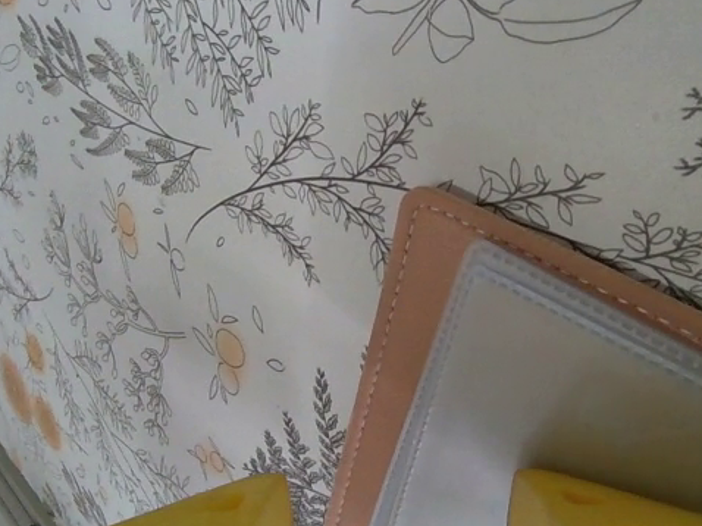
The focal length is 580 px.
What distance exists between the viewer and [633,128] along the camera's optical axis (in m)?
0.07

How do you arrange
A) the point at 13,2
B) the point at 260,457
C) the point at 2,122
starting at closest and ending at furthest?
the point at 260,457 < the point at 13,2 < the point at 2,122

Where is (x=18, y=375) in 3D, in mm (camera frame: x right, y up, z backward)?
(-174, -59, -312)

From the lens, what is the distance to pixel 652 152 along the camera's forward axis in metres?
0.07

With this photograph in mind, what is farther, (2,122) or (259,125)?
(2,122)

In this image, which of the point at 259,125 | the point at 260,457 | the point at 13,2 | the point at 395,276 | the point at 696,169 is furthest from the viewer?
the point at 13,2

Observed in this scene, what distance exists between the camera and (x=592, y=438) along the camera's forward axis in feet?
0.28

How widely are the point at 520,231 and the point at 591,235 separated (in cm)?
1.1

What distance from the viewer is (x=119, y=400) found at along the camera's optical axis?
0.22m

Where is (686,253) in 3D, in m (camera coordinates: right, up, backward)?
(0.045, 0.001, -0.073)

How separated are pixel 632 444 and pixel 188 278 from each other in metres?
0.12

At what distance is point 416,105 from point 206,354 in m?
0.10

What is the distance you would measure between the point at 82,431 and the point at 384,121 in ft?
0.73

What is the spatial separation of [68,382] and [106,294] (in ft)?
0.25

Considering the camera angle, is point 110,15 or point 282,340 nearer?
point 282,340

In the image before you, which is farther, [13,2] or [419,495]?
[13,2]

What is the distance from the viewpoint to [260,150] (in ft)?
0.43

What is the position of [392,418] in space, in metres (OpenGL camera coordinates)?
(0.009, -0.032, -0.117)

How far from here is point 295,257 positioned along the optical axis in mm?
131

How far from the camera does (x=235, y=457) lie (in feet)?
0.56

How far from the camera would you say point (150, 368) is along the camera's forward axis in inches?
7.75

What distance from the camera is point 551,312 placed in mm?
86

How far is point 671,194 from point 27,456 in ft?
1.20
